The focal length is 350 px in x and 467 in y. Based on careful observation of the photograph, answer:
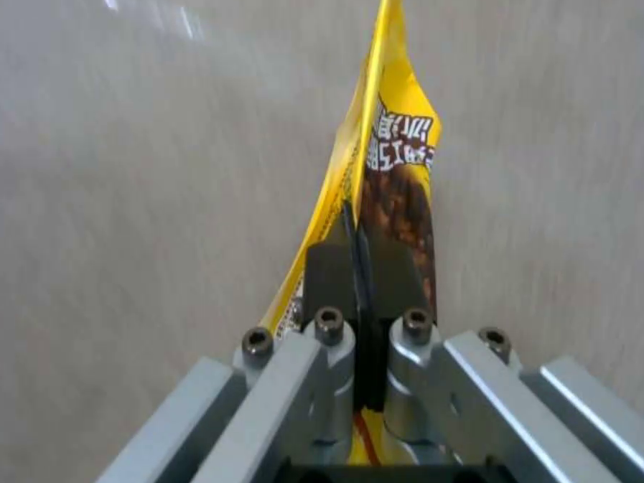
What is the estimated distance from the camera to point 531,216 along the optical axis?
0.210 meters

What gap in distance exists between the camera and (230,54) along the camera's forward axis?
11.29 inches

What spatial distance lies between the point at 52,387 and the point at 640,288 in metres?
0.304

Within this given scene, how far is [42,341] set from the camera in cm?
18.0

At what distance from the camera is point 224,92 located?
0.265 m

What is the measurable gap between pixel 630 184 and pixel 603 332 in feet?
0.303

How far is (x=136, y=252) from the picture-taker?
204 mm

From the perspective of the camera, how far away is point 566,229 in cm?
20.6

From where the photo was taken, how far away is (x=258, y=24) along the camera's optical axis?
12.02 inches

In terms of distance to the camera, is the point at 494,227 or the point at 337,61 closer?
the point at 494,227

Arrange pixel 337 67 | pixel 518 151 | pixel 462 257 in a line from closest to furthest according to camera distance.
pixel 462 257, pixel 518 151, pixel 337 67

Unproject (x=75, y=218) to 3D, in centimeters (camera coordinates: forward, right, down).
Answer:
(21.5, -15.0, -1.0)

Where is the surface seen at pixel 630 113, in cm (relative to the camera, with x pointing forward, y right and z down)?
(24.9, 22.2, -6.9)

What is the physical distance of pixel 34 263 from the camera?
201 millimetres

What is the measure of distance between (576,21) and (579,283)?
0.212 meters

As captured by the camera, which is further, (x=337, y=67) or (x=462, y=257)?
(x=337, y=67)

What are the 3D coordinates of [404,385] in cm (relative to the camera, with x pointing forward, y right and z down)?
(9.3, 2.2, 2.9)

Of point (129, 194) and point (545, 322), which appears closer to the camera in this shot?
point (545, 322)

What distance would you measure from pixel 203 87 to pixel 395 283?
0.719 feet

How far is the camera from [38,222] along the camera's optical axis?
21.4 cm

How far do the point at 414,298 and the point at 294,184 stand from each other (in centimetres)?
13.5

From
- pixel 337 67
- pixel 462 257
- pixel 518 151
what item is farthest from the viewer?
pixel 337 67

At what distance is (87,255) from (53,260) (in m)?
0.019
